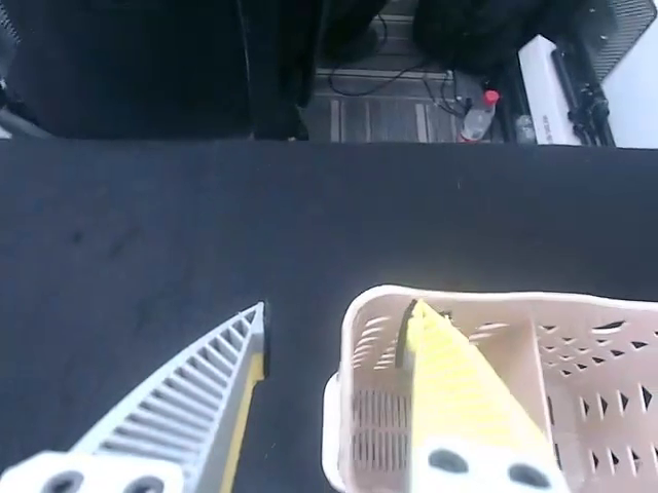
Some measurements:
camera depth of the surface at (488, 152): 368 mm
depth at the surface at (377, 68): 1303 mm
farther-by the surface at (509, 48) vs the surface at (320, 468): 846 mm
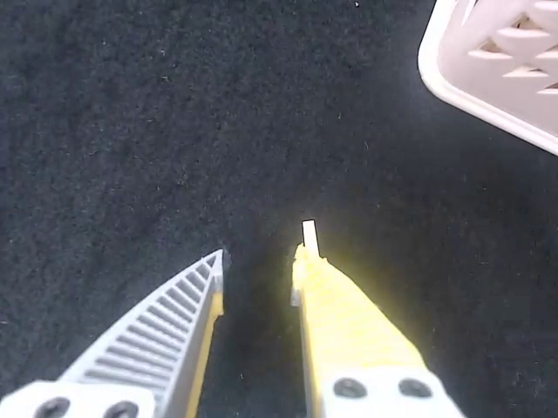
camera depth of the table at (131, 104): 156 mm
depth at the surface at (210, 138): 160 mm
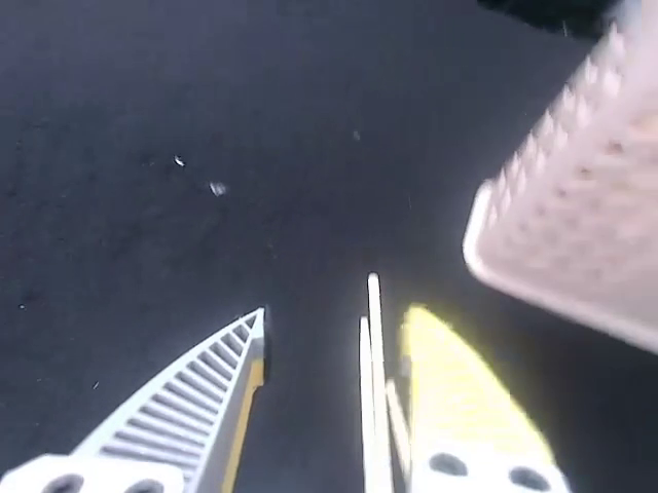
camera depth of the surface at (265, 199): 267 mm
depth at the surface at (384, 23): 337 mm
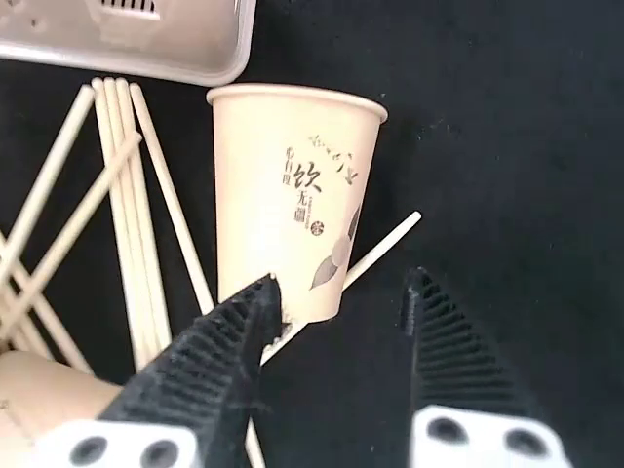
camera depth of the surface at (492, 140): 218 mm
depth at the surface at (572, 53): 220 mm
